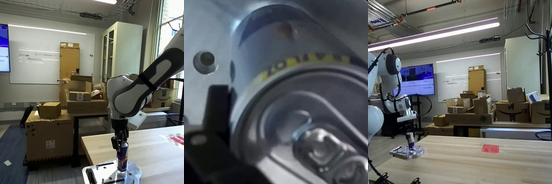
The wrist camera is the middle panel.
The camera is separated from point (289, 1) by 25.8 cm.
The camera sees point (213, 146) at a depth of 12.2 cm.
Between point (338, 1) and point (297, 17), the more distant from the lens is point (338, 1).
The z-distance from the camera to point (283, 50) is 15.2 cm.
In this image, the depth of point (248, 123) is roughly 13.5 cm.
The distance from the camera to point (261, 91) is 13.3 cm.
